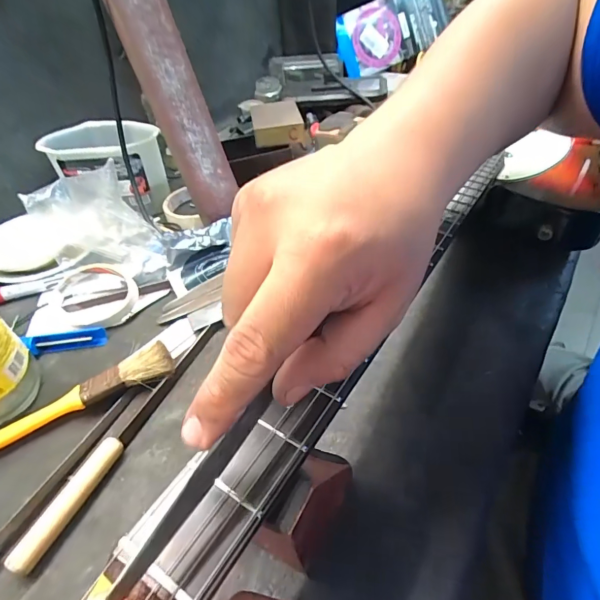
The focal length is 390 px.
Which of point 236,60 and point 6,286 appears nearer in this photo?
point 6,286

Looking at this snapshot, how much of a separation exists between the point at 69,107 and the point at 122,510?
1.533ft

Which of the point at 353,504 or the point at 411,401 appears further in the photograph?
the point at 411,401

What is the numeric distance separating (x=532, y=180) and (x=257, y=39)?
509 mm

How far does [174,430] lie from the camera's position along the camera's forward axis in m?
0.308

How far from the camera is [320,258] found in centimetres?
13.7

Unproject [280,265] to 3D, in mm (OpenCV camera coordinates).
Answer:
(-7, -13, 143)

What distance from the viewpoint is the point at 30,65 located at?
1.429 feet

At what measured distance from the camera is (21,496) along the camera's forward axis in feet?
0.903

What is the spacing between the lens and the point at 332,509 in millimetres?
263

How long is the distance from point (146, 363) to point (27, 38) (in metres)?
0.386

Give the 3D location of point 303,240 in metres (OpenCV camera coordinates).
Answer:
(0.001, -0.021, 0.140)

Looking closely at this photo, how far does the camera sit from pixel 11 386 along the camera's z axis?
30.5 cm

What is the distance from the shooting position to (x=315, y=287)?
5.49 inches

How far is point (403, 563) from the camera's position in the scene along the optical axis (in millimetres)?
235

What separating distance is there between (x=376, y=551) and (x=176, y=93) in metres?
0.432

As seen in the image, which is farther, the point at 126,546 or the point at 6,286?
the point at 6,286

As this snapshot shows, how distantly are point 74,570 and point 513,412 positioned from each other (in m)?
0.340

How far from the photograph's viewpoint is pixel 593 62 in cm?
26.1

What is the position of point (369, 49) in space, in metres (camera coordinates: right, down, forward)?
(0.129, -0.465, 0.723)

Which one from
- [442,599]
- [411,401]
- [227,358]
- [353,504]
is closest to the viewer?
[227,358]

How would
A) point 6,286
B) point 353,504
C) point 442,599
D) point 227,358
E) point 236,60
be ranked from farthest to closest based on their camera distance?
1. point 236,60
2. point 6,286
3. point 353,504
4. point 442,599
5. point 227,358

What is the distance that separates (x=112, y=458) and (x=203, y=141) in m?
0.321
